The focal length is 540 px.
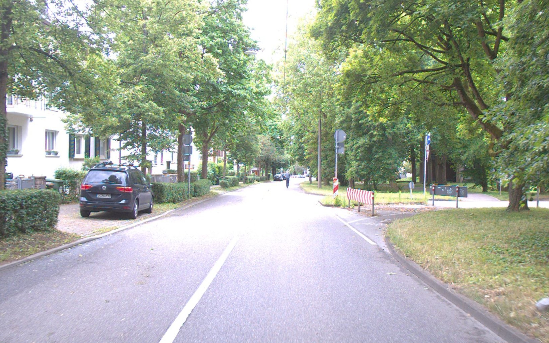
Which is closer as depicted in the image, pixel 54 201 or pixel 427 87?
pixel 54 201

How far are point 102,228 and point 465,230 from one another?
944 cm

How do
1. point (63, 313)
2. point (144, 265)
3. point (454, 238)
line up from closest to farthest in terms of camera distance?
point (63, 313) → point (144, 265) → point (454, 238)

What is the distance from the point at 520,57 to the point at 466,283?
3.81 m

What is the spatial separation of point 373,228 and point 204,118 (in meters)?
18.8

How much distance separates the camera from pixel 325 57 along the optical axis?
20877 mm

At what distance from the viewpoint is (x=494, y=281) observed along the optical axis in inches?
266

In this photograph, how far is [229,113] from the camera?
32965 mm

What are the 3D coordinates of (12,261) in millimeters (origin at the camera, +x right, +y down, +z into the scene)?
(-4313, 1419, 9040)

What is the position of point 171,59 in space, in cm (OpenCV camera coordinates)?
(-402, -417, 2129)

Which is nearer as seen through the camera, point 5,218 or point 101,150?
point 5,218

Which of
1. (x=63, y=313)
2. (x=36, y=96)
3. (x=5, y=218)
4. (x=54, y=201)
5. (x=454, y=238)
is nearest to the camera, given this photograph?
(x=63, y=313)

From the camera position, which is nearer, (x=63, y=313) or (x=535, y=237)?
(x=63, y=313)

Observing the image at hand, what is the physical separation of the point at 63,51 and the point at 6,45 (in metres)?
3.57

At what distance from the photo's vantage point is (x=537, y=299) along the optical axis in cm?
566

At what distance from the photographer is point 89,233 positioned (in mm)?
13953

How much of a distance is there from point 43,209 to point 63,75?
11.2 feet

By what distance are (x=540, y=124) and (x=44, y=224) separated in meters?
9.95

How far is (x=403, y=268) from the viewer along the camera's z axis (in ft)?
29.8

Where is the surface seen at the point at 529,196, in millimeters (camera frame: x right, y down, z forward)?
(4958, 474, 10375)

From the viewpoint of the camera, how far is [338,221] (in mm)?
18104

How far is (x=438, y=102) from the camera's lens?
20.2 metres

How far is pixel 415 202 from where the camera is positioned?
2877 centimetres
